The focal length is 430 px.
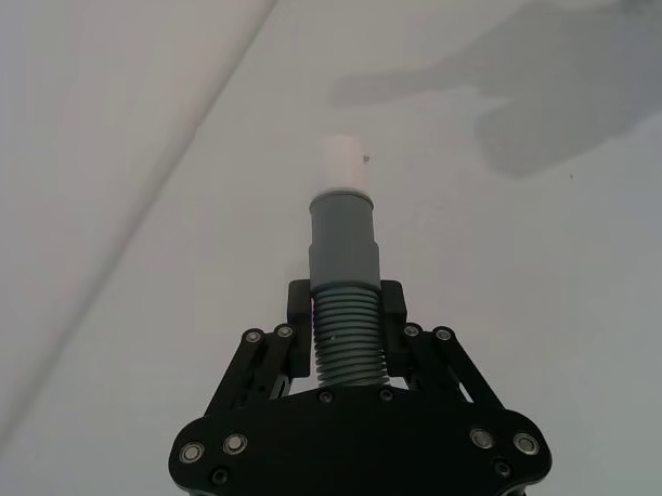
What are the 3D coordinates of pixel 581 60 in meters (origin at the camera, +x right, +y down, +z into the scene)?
(0.167, -0.125, 0.278)

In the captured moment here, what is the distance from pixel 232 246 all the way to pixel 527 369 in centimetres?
21.0

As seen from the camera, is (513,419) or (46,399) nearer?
(513,419)

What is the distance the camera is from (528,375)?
0.179 meters

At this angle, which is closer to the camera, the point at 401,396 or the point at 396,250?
the point at 401,396

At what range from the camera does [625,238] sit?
197 mm

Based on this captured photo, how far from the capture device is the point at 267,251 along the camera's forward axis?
0.300 meters

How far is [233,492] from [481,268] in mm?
163

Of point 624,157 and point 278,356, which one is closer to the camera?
point 278,356

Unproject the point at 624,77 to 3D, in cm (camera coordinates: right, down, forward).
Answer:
(18.3, -10.6, 25.9)

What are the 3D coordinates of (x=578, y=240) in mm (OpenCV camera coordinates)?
(119, -3, 203)

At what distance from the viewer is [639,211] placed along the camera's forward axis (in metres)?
0.203

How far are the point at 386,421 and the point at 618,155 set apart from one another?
8.27 inches

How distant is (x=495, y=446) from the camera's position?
92 mm

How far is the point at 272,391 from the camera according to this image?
129 mm

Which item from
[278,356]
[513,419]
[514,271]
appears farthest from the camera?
[514,271]

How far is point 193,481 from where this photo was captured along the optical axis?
0.293ft

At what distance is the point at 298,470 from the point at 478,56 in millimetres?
311

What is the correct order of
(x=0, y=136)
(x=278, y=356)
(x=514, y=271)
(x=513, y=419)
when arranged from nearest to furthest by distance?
1. (x=513, y=419)
2. (x=278, y=356)
3. (x=514, y=271)
4. (x=0, y=136)

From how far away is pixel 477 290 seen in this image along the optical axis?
0.207 metres

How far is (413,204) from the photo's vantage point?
0.813 ft

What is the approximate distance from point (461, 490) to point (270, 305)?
202mm

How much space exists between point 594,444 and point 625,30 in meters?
0.274
